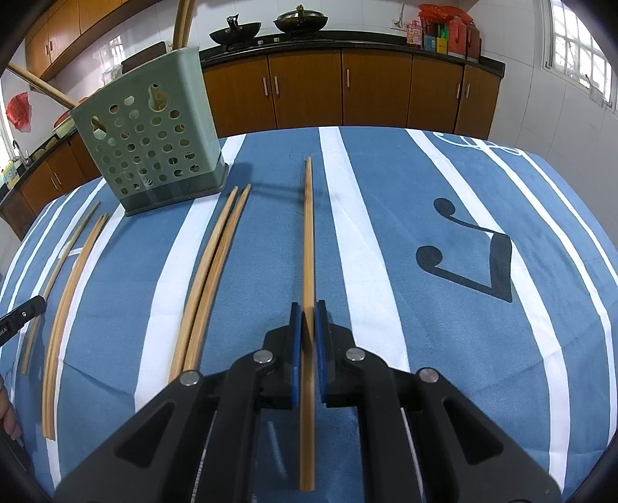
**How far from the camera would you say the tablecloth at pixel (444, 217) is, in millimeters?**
176 mm

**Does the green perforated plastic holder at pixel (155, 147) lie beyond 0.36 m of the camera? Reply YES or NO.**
NO

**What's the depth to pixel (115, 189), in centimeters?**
18.3 cm

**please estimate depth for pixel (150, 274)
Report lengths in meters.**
0.155 m

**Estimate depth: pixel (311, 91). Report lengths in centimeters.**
105.6 cm

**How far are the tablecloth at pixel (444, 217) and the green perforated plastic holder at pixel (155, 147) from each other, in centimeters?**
25.9 cm

